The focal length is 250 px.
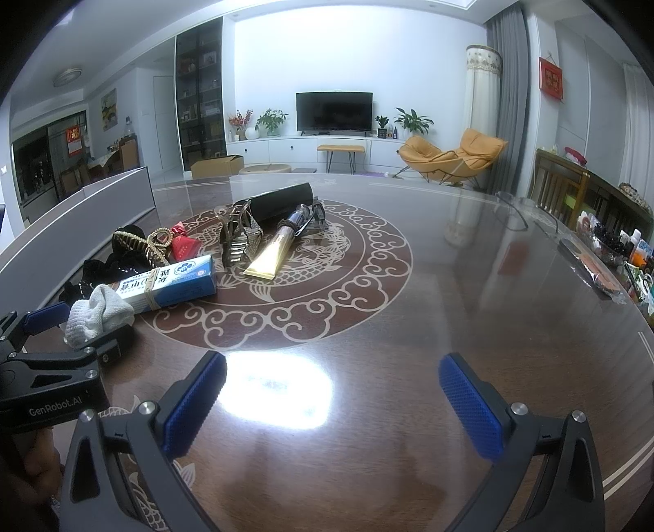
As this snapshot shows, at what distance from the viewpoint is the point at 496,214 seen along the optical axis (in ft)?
1.40

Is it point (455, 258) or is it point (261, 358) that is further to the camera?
point (455, 258)

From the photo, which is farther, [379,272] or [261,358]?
[379,272]

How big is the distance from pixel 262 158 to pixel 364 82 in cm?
151.4

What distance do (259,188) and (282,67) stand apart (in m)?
2.83

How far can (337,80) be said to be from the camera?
2162 millimetres

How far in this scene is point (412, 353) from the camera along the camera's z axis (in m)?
0.18

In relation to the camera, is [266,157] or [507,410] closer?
[507,410]

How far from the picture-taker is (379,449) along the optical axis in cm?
12.1

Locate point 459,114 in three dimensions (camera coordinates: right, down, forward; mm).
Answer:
(1469, -1912, 2125)

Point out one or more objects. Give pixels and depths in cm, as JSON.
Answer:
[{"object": "glossy brown table", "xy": [470, 319], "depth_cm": 20.2}]

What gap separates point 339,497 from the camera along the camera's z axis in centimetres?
9.7

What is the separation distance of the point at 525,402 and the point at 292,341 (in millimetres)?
189

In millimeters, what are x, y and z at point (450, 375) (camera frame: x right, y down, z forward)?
(54, 41, 99)

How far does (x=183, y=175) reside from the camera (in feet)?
9.72

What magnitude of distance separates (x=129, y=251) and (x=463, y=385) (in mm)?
354

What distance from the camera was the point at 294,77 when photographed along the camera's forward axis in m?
2.18

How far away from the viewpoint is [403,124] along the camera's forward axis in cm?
236.1
